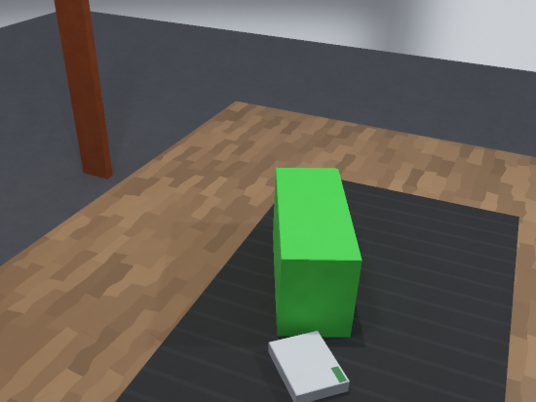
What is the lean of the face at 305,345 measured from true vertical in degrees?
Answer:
90
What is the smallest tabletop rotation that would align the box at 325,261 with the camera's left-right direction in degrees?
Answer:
89
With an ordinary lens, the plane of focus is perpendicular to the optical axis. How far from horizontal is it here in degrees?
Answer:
60
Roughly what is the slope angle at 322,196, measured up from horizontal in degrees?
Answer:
0
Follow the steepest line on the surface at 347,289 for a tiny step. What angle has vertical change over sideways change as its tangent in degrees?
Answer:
90
